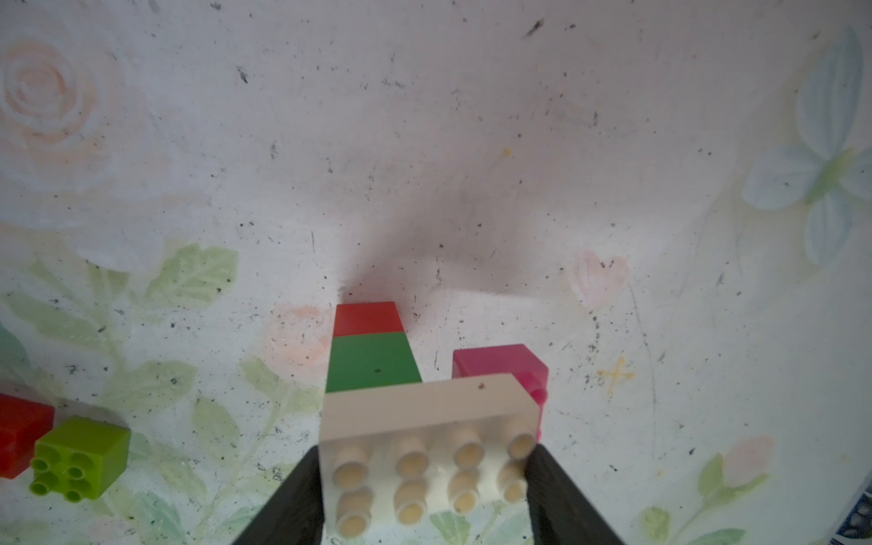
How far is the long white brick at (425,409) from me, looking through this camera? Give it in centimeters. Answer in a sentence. From where the picture was taken, the long white brick at (425,409) is about 8.8cm away.
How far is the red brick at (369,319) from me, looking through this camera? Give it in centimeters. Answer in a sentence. From where the picture was taken, the red brick at (369,319) is about 15.5cm away.
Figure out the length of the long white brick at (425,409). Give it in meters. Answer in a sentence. The length of the long white brick at (425,409) is about 0.059m.
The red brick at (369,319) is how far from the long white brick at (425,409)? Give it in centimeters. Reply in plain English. Straight-line distance, the long white brick at (425,409) to the red brick at (369,319): 7.5cm.
